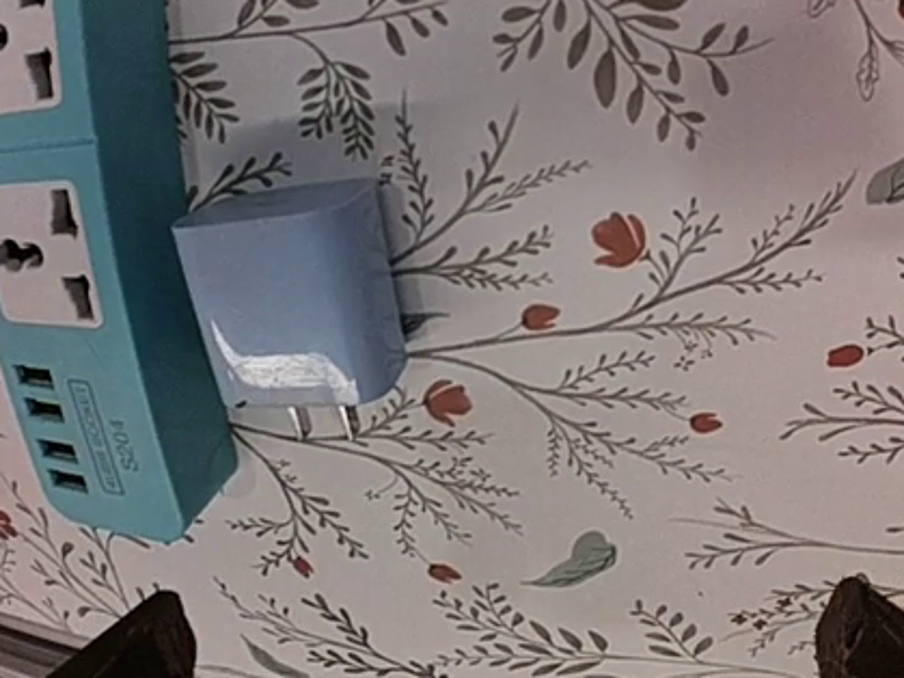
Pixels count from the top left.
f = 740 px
**For someone looking through this camera's viewfinder, is the teal power strip on their left or right?**
left

**A stop to keep the teal power strip from being shoved away by the gripper should go on which side of the teal power strip, left or right, in the camera's view?**
left

